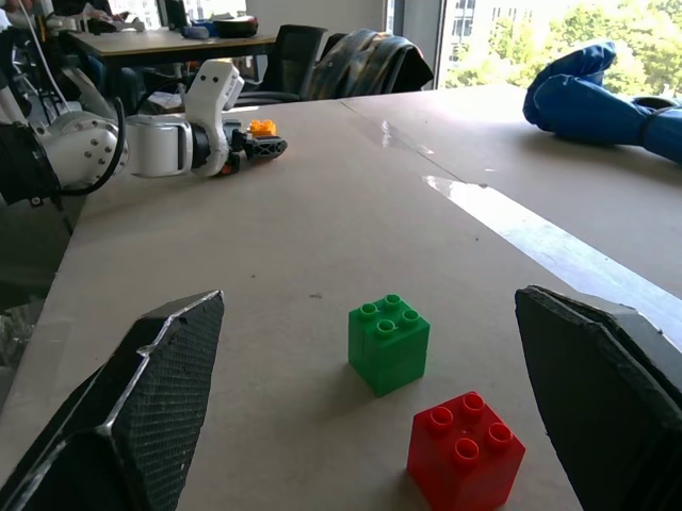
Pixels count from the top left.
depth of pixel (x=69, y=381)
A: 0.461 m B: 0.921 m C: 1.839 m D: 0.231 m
D: 0.231 m
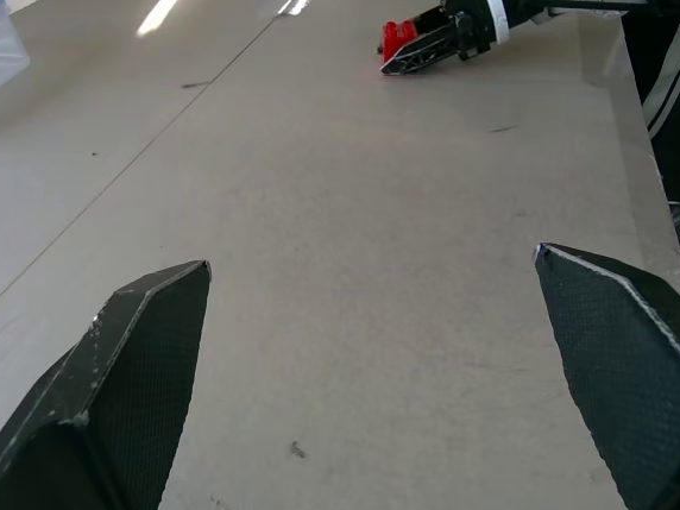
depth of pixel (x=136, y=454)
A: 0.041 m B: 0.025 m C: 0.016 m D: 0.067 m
D: 0.067 m
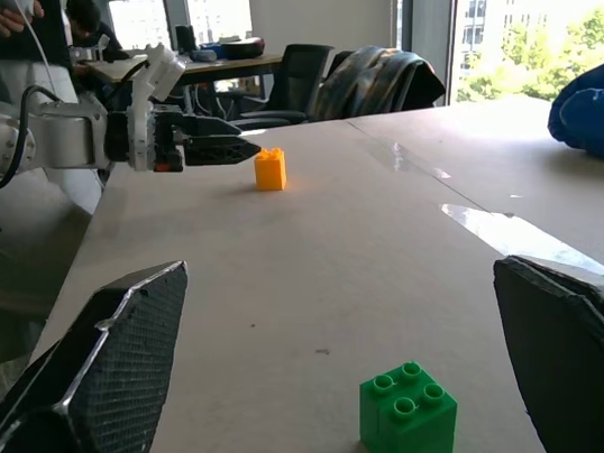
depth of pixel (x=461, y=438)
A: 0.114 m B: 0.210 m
B: 0.210 m
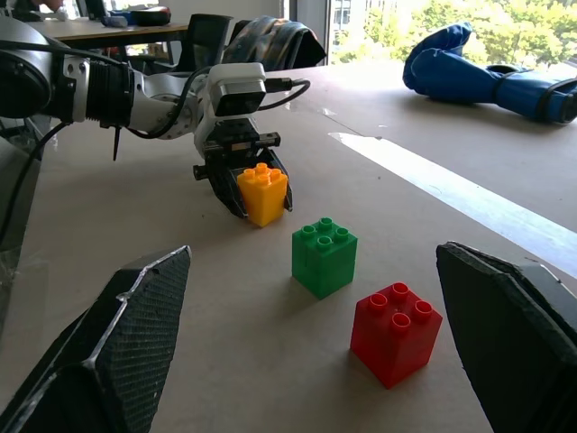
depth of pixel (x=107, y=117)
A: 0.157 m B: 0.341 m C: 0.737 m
B: 0.341 m
